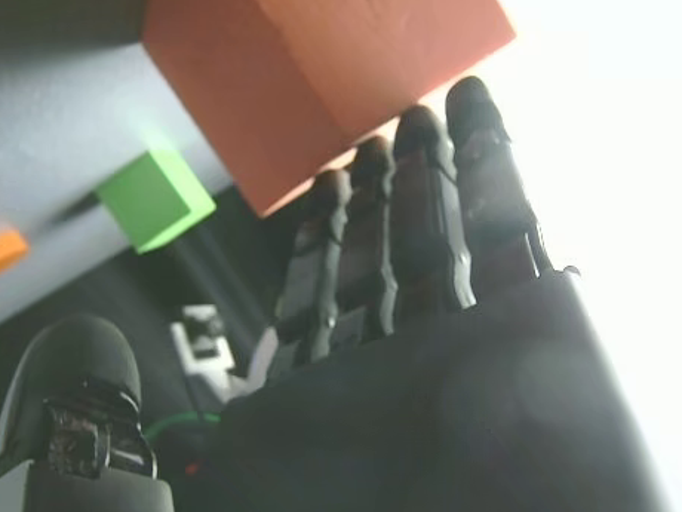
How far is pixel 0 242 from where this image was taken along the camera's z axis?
36.7cm

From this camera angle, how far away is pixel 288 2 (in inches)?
6.72

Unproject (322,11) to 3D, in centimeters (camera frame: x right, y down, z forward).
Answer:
(-0.7, -8.6, 17.3)

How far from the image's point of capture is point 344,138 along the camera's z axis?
17.2 centimetres

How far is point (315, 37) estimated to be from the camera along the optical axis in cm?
17.2

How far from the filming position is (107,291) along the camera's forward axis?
2.547ft

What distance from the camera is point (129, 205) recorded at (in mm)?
420

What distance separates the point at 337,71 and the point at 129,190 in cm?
30.5

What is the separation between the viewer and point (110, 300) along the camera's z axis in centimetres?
77.7

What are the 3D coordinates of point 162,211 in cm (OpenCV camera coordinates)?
(-15.3, -3.8, 41.7)

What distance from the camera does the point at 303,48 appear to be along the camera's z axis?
17.1 centimetres

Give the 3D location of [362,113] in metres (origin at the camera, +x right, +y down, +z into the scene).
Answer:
(0.007, -0.050, 0.172)

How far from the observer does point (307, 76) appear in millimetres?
170
